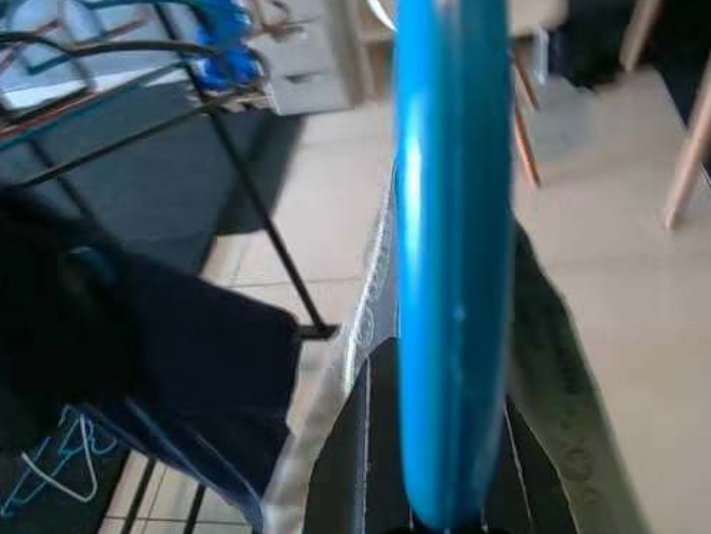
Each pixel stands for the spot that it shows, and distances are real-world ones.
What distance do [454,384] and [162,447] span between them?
1.810ft

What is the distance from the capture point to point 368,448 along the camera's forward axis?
0.073 metres

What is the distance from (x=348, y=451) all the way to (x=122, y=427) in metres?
0.513

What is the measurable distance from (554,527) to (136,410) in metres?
0.493

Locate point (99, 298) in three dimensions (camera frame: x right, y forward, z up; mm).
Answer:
(-193, 441, -23)

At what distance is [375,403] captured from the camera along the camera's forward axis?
80 mm

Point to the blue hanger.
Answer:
(449, 219)

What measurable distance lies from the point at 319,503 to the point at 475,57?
0.053 meters

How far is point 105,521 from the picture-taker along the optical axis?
1037 millimetres

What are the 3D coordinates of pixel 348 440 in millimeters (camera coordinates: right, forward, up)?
(-1, 76, -23)

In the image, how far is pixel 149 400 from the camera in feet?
1.586

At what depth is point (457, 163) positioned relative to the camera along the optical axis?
5.6cm

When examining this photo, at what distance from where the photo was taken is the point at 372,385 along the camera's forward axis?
8.4 centimetres

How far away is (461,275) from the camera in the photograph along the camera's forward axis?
58 millimetres

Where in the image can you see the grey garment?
[564, 407]

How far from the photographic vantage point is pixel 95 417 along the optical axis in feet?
1.718
